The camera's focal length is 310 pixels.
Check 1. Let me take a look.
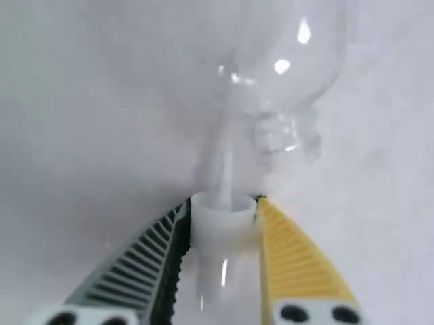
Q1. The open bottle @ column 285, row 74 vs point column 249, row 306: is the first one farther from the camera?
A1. no

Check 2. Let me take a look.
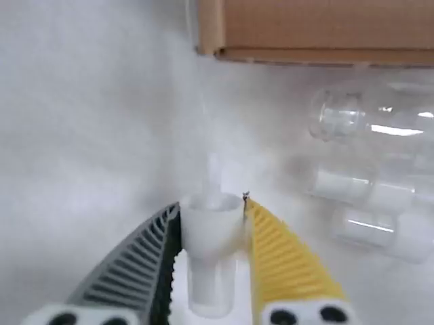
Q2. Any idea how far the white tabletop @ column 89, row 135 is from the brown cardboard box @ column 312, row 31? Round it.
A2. 0.10 m

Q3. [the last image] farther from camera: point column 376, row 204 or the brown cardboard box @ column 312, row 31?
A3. point column 376, row 204

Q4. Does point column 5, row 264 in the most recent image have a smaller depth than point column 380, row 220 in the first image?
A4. no

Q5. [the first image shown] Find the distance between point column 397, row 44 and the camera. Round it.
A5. 0.10 m

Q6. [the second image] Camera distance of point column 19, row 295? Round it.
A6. 0.16 m

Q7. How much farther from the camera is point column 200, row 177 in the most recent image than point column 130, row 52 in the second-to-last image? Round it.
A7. 0.05 m

